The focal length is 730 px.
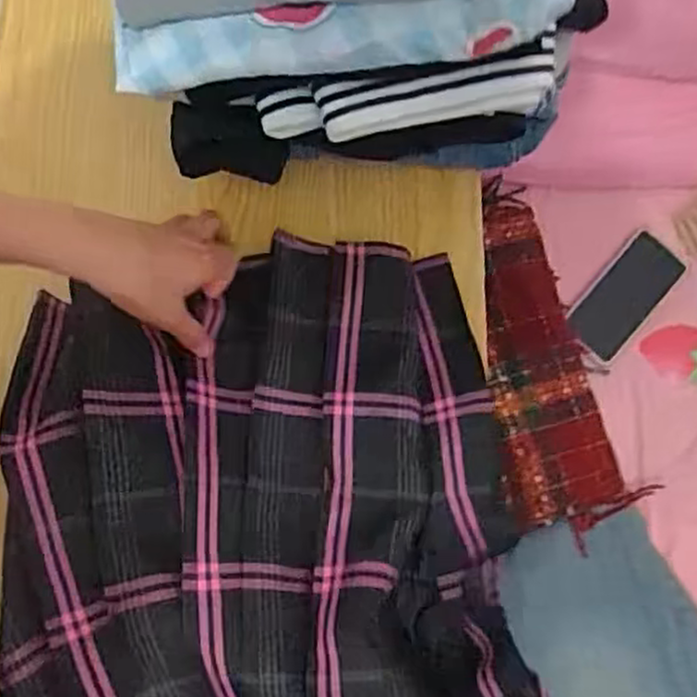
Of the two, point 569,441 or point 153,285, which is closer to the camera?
point 153,285

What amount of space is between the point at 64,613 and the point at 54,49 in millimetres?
508

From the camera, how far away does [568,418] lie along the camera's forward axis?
0.781m

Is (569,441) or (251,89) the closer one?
(251,89)

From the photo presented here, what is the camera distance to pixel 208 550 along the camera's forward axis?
452mm

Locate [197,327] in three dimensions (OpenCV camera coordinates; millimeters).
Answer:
(-103, -13, 495)

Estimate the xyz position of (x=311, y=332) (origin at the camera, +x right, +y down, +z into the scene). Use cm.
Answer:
(-2.7, -1.0, 52.9)

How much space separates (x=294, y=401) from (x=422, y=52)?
0.760 ft

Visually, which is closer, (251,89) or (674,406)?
(251,89)

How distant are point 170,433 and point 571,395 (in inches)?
18.71

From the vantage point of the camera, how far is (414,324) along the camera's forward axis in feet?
1.763

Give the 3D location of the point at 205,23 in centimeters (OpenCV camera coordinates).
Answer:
(-8.1, -18.0, 42.6)

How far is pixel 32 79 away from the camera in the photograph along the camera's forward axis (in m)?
0.703

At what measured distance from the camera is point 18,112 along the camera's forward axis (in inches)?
28.69

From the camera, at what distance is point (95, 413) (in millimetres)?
466

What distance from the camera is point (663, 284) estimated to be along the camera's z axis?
89.5 cm

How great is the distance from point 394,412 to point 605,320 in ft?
1.578

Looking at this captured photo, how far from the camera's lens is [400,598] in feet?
1.544

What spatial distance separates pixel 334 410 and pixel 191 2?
260 millimetres

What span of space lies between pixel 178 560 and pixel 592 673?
50.2cm

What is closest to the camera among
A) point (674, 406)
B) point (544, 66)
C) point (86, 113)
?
point (544, 66)

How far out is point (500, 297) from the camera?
0.815m

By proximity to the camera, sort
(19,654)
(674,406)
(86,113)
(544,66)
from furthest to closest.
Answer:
(674,406) → (86,113) → (544,66) → (19,654)
